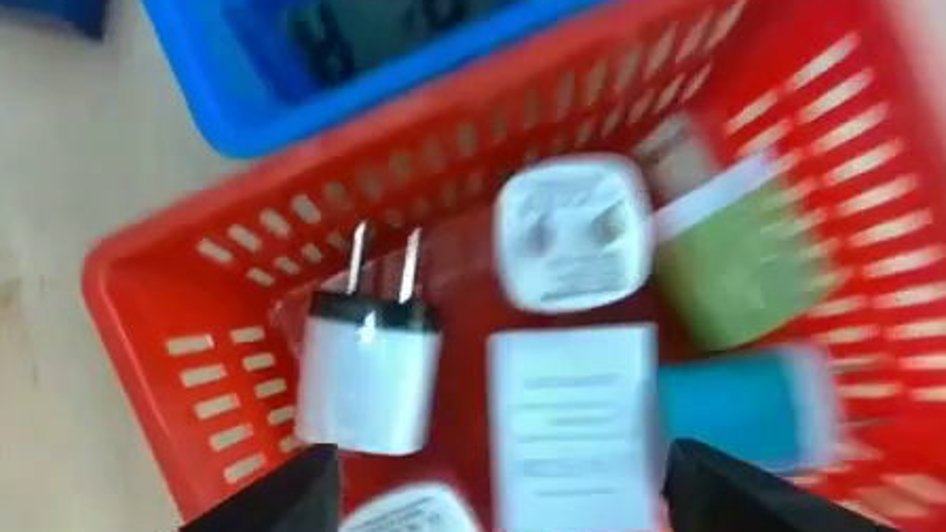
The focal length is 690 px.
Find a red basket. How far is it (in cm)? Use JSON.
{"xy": [778, 62], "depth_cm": 14.2}
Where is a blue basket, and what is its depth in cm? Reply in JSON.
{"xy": [248, 117], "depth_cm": 12.8}
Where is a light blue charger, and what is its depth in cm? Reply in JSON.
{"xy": [748, 402], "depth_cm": 14.8}
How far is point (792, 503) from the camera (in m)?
0.081
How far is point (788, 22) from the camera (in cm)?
13.5
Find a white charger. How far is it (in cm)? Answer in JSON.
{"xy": [374, 336], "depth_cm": 14.8}
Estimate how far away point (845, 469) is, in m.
0.151
